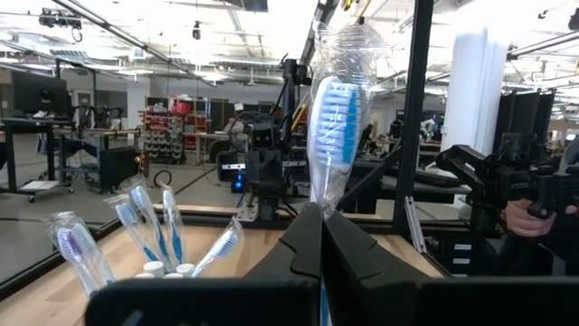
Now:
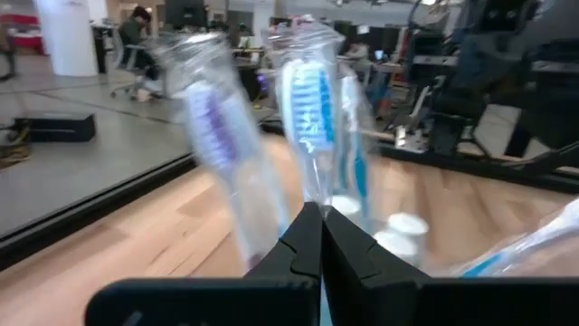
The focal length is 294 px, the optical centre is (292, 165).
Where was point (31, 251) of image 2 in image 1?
out of view
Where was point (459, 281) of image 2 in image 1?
on the gripper
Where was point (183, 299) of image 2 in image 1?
on the gripper
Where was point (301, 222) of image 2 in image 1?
on the gripper
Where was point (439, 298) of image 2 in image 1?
on the gripper
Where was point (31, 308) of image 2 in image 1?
out of view
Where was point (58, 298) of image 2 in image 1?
out of view
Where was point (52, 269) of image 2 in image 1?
out of view
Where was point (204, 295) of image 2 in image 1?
on the gripper
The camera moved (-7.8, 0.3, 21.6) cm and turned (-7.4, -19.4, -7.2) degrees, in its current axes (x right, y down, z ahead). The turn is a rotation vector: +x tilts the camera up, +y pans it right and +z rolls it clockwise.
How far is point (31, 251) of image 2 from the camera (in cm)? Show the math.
Match in image 1: out of view, so can't triangulate
Depth: about 30.1 cm
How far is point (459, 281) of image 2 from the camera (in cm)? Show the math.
Match in image 1: it moves with the camera, so can't triangulate
Depth: about 3.5 cm
